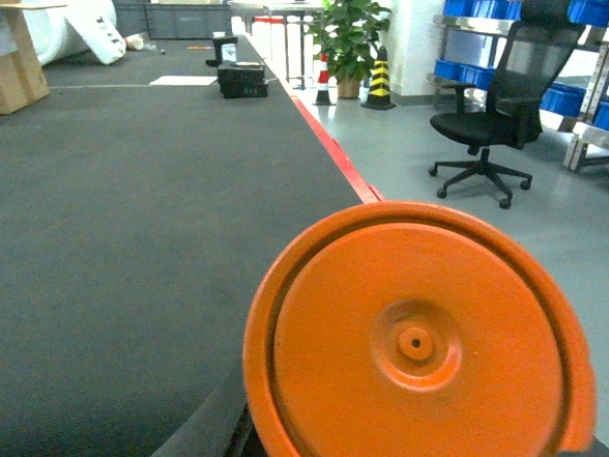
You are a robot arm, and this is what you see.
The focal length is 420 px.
- Euclidean the orange cap at pixel (417, 345)–the spot at (339, 317): 0.014 meters
- distance from the spot at (177, 447) to the spot at (71, 415): 0.351 meters
- depth gap the spot at (289, 112) vs the orange cap at pixel (417, 345): 1.098 meters
- camera range to the spot at (204, 350): 0.397 meters
- the spot at (206, 379) range from camera: 0.372 meters
